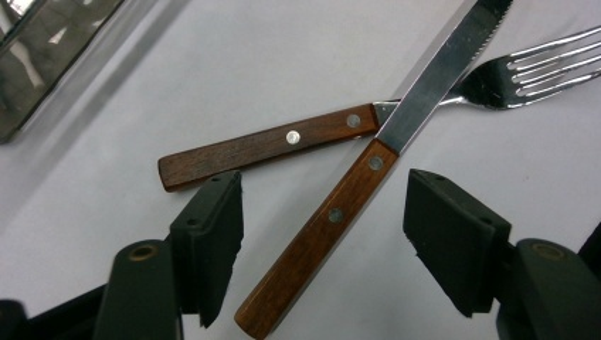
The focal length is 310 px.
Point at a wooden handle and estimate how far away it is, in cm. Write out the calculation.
Position in the image: (278, 289)
Endpoints: (302, 228), (330, 250)
Size in the image = √((330 − 302)² + (250 − 228)²) = 36 px
Real size ≈ 1.5 cm
Depth = focal length × real size ÷ size in the image = 310 × 1.5 ÷ 36 = 12.9 cm
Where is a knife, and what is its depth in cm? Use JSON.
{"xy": [464, 37], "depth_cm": 13.5}
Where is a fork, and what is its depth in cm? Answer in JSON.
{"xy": [520, 78], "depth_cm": 13.9}
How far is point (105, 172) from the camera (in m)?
0.14
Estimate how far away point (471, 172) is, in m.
0.14
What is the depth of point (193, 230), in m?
0.07
